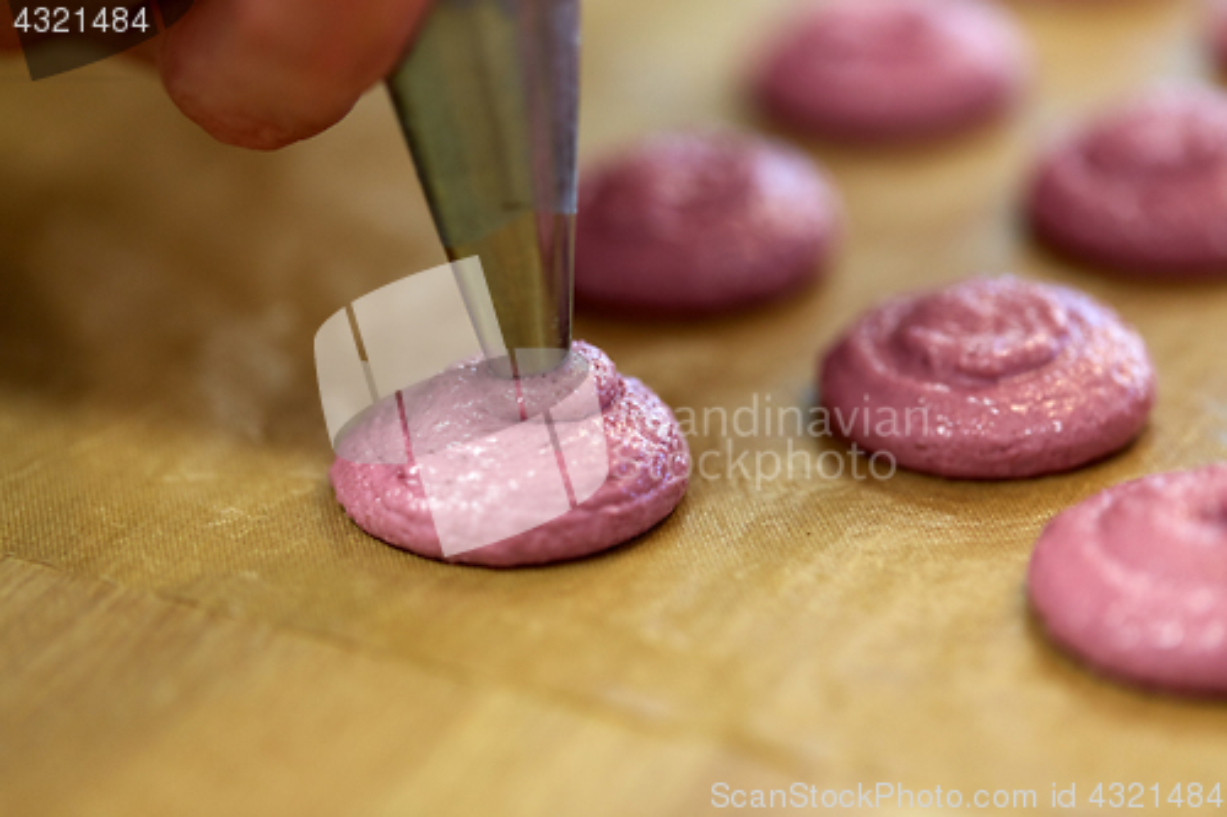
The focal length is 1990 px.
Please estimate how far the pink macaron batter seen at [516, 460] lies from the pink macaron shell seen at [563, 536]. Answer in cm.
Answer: 1.0 cm
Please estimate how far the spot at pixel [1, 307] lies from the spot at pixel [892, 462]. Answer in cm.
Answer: 12.5 cm
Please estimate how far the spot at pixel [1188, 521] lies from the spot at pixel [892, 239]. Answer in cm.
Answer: 10.3 cm
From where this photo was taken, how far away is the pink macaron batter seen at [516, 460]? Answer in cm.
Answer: 22.0 cm
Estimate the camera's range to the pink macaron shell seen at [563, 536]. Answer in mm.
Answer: 218 mm
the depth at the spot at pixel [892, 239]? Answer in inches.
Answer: 11.9 in
